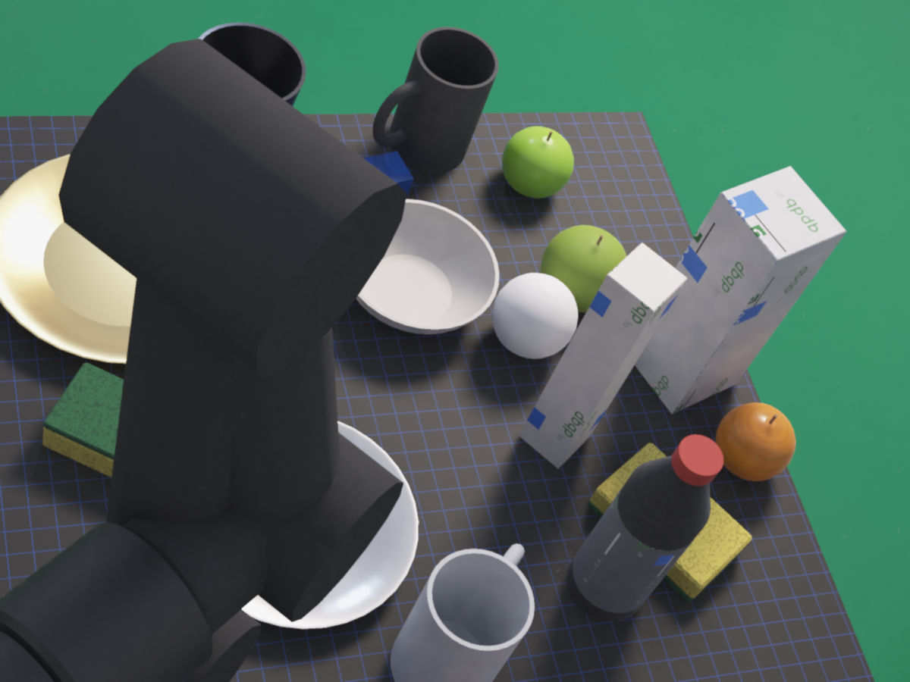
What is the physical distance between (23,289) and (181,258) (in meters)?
0.68

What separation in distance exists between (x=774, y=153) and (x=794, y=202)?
1.36 meters

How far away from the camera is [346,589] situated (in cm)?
104.8

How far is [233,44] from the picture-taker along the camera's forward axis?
1218 millimetres

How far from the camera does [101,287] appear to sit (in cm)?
114.7

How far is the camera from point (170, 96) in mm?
484

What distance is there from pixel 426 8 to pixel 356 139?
1.16 m

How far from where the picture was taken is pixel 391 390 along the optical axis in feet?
3.82

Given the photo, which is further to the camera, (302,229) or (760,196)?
(760,196)

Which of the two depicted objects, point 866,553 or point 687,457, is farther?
point 866,553

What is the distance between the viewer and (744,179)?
2368 millimetres

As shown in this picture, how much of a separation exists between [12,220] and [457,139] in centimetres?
36.4

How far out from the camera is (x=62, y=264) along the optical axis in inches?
45.26

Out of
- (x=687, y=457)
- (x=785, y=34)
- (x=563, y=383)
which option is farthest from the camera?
(x=785, y=34)

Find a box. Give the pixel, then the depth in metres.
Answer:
(602, 353), 1.058 metres

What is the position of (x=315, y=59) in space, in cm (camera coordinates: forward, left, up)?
(227.9, 20.7, 41.7)

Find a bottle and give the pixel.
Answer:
(644,530)

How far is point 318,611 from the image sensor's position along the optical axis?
1030 millimetres

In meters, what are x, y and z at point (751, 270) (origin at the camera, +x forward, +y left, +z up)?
(1.089, -0.210, 0.050)
